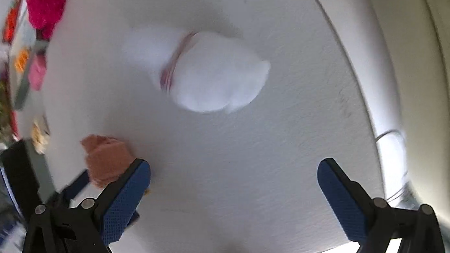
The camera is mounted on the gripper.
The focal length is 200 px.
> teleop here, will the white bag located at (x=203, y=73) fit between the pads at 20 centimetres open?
yes
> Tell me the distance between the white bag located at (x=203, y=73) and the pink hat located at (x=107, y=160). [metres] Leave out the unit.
0.135
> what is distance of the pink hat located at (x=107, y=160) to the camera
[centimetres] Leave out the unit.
16.6
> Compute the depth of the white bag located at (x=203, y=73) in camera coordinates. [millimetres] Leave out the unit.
202
